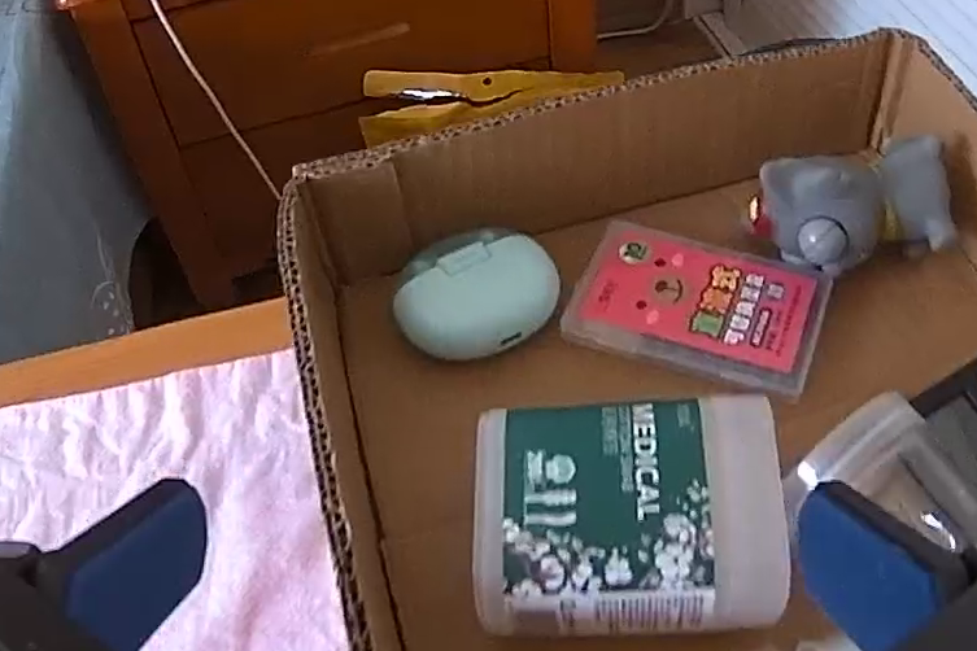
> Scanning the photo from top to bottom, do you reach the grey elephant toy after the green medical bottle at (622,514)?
no
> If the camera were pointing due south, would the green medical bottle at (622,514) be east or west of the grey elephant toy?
east
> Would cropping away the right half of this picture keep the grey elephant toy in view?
no
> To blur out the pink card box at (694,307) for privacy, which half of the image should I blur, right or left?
right
